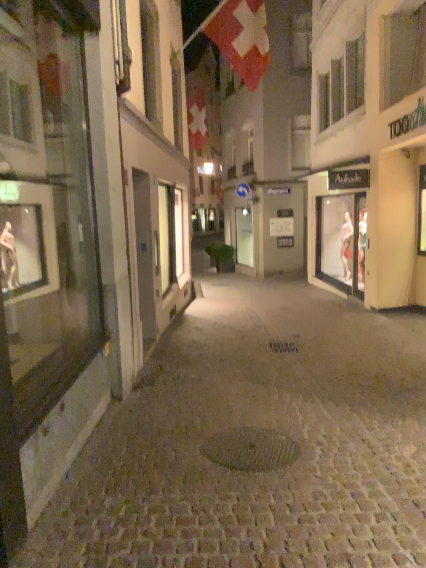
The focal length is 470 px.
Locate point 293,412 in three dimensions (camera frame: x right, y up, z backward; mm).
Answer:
(684, -1143, -4016)

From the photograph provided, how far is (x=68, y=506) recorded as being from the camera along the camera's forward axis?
8.63ft

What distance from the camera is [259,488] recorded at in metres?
2.83

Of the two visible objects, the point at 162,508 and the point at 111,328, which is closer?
the point at 162,508

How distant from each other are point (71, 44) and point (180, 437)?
128 inches

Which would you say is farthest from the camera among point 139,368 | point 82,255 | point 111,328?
point 139,368

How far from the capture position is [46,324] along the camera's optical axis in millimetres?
4203

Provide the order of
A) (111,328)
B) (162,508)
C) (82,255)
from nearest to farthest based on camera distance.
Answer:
(162,508) < (82,255) < (111,328)

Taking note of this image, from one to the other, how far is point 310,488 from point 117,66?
13.0 ft

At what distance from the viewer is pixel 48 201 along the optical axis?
3518 millimetres

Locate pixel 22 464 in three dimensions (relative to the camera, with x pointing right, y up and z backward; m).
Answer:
(-1.03, -1.00, -2.56)

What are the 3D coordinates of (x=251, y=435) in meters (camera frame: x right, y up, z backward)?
(0.29, -1.18, -3.58)

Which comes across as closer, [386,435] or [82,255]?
[386,435]

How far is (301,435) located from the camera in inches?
141

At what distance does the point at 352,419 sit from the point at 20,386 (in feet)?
8.42

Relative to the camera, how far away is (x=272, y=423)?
3.79 meters

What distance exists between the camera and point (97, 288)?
428cm

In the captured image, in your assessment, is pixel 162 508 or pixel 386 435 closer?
pixel 162 508

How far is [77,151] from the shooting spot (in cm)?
397

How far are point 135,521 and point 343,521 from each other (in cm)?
109

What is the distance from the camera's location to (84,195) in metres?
4.06

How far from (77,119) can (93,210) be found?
0.76 metres

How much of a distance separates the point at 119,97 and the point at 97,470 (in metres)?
3.32
